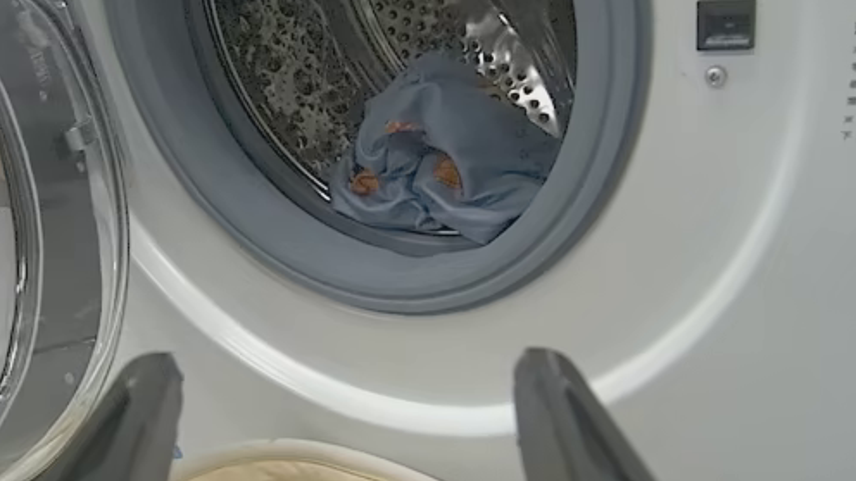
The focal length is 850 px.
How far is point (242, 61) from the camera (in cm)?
62.5
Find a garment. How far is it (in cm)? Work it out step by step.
Location: (446, 164)
Opposite edges: (411, 230), (486, 85)
Apparent span = √((486 − 411)² + (230 − 85)²) = 163 px
Real span ≈ 10.9 cm
Distance from the camera = focal length × real span ÷ apparent span = 850 × 10.9 ÷ 163 = 56.8 cm
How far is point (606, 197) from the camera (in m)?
0.425
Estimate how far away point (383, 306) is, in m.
0.547
